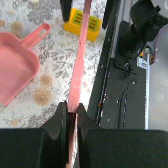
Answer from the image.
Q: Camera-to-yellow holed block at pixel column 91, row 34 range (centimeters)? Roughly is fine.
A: 43
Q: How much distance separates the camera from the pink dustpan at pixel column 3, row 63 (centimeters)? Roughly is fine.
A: 33
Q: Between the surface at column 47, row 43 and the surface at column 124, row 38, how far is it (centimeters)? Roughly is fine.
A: 22
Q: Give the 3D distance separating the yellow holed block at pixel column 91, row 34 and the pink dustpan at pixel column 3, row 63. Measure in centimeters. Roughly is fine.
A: 25
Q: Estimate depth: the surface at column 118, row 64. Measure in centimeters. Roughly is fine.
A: 44
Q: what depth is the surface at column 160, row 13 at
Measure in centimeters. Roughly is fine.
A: 34
